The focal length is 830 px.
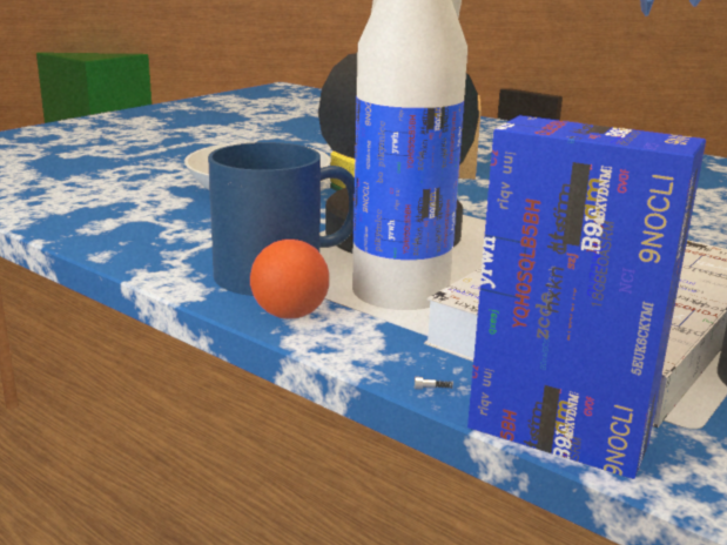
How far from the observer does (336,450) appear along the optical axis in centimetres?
180.1

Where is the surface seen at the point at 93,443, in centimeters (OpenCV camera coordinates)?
(-58.9, 37.3, 179.6)

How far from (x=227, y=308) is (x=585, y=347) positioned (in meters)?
0.28

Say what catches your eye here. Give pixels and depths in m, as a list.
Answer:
- bolt (431, 383): 0.507 m
- ball (289, 278): 0.563 m
- mug (267, 204): 0.601 m
- box (579, 286): 0.412 m

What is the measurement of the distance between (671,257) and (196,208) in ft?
1.76

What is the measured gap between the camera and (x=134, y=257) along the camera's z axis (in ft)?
2.29

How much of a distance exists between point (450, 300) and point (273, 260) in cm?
12.4

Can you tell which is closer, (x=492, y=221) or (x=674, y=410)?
(x=492, y=221)

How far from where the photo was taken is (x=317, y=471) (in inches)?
68.09

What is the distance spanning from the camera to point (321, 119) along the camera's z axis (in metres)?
0.72

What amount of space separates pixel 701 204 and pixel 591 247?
21.06 inches

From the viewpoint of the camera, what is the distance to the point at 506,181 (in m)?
0.41

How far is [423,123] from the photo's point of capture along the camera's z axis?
561 millimetres

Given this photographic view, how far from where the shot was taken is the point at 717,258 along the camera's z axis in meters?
0.63

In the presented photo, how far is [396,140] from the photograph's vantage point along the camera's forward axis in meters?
0.57

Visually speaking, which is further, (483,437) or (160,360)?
(160,360)

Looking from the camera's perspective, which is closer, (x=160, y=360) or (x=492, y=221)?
(x=492, y=221)

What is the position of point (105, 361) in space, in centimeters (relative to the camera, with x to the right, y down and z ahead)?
(-67.0, 23.0, 213.3)
